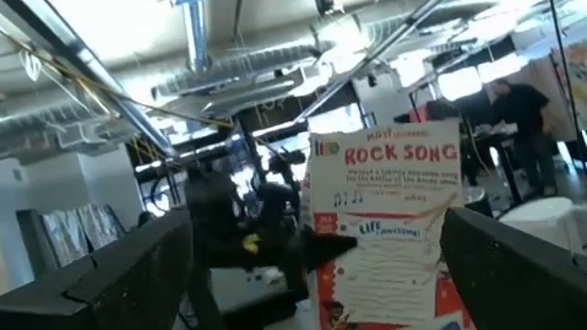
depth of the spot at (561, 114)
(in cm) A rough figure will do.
435
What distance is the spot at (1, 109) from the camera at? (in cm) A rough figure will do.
398
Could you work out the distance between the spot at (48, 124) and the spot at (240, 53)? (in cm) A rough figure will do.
236
